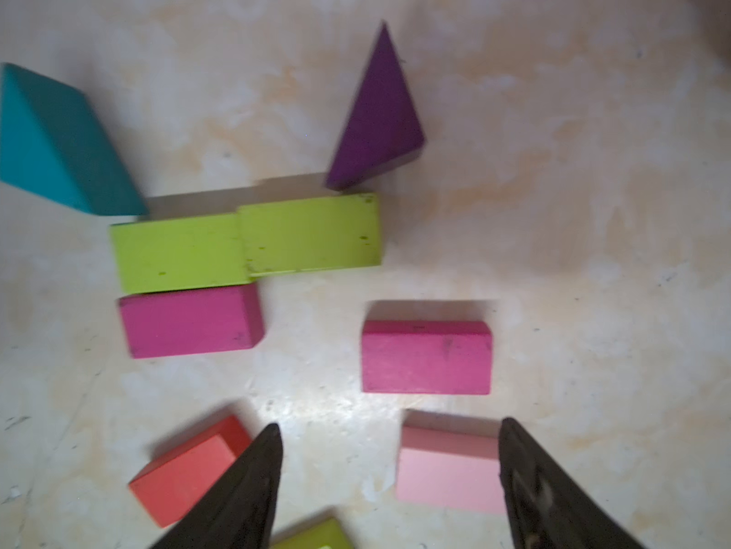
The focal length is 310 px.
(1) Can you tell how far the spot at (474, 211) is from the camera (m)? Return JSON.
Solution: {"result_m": 0.139}
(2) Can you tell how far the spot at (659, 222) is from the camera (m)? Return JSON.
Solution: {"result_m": 0.131}
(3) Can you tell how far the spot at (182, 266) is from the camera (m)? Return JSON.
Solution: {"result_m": 0.143}
